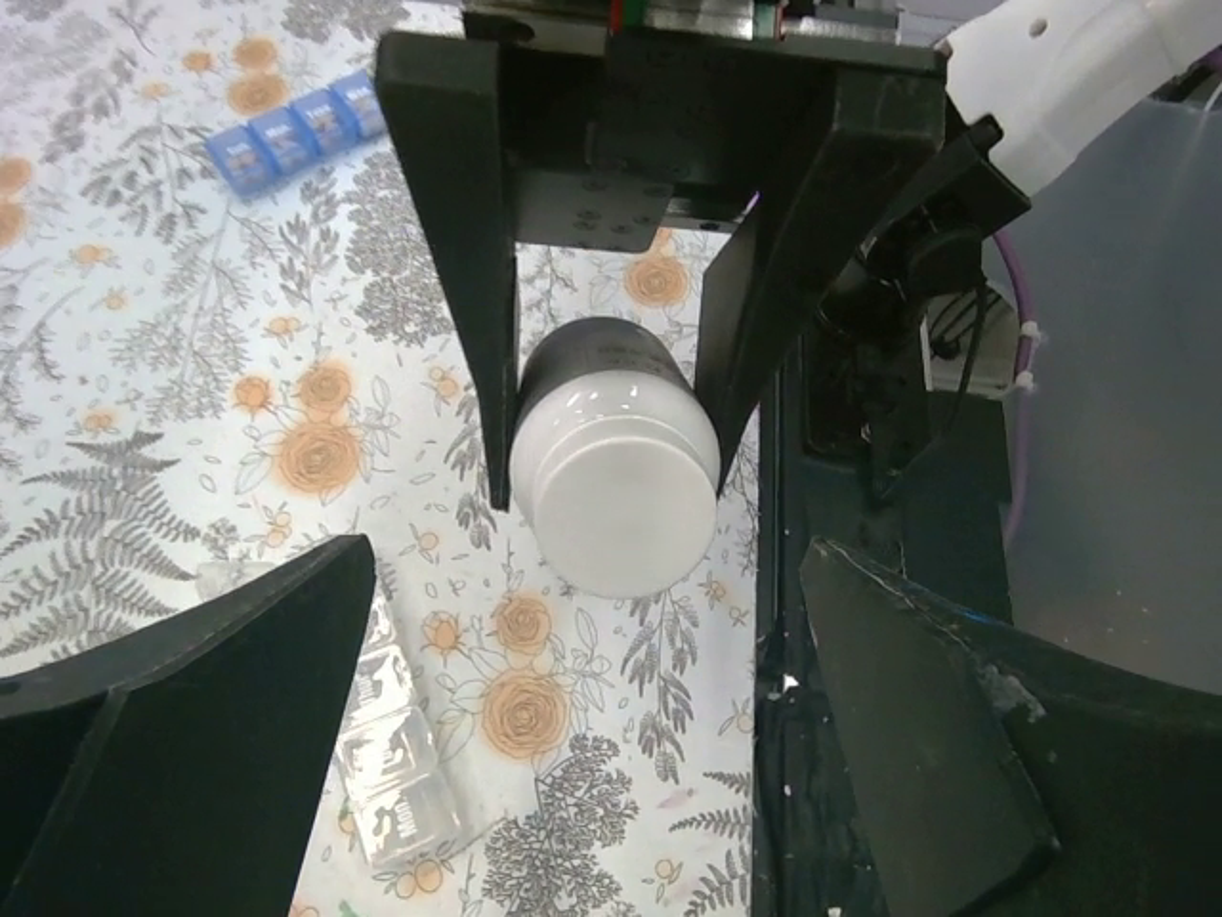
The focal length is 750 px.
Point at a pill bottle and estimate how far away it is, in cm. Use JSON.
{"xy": [617, 457], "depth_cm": 15.0}
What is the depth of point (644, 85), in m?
0.14
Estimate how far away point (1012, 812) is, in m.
0.07
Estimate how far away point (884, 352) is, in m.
0.43
